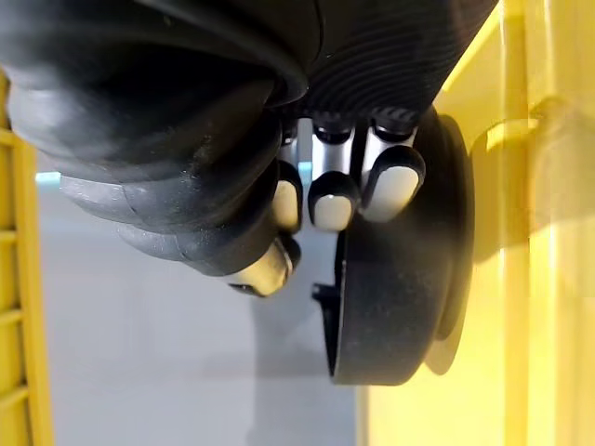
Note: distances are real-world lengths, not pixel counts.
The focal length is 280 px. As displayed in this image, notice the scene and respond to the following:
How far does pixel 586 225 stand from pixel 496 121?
61mm

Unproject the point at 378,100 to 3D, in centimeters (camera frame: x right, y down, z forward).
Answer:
(2.6, -3.9, 8.1)

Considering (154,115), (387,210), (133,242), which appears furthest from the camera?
(387,210)

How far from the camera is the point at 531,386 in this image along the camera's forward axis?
0.120 m

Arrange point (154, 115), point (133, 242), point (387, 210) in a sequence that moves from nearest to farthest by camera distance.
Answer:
point (154, 115) < point (133, 242) < point (387, 210)

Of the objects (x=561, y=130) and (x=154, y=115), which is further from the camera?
(x=561, y=130)

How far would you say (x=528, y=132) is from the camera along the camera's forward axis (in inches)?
4.79

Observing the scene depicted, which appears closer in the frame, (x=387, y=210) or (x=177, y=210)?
(x=177, y=210)

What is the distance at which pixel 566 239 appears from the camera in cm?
10.7

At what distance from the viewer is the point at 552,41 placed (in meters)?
0.105

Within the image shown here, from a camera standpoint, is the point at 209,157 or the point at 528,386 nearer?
the point at 209,157

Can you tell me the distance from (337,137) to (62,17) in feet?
0.270

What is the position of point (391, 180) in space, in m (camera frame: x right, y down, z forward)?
(0.037, -0.019, 0.101)

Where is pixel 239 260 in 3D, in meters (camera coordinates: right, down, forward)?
(-0.015, 0.008, 0.085)

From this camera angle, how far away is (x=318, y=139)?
10.7cm

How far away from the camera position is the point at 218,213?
66mm

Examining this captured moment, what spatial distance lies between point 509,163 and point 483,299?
0.069 m

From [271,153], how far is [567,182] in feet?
0.385

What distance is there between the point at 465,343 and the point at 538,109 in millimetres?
126

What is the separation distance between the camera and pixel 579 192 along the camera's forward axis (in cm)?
10.3

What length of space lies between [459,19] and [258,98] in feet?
0.158

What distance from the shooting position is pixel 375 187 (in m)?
0.106

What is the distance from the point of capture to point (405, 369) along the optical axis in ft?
0.478
